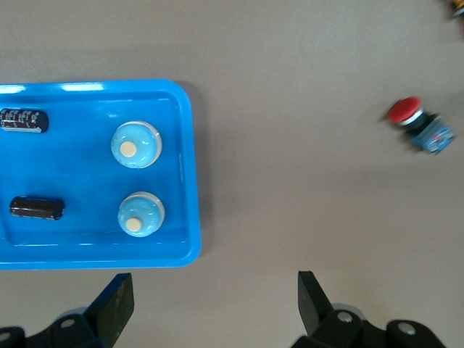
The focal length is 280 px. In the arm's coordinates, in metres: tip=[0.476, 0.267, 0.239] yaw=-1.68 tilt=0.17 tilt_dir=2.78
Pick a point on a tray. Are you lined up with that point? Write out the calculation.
Tray: pixel (67, 162)
Going straight down, the gripper lands at: (231, 169)
Offset right in the picture ~ -0.235 m
Offset up in the picture ~ 0.012 m
Picture right, in the arm's axes = (cos(yaw), sin(yaw)) = (cos(-1.68), sin(-1.68)) = (-0.109, -0.994)
Picture up, in the arm's axes = (-sin(yaw), cos(yaw)) = (0.994, -0.109)
Move = offset right * picture right + offset up * picture up = -0.235 * (-0.109, -0.994) + 0.012 * (0.994, -0.109) = (0.038, 0.232) m
Target = tip + move = (0.476, 0.267) + (0.038, 0.232) = (0.514, 0.499) m
Distance to move = sqrt(0.038**2 + 0.232**2) = 0.235 m
Lined up (within 0.02 m)? 0.235 >= 0.02, so no
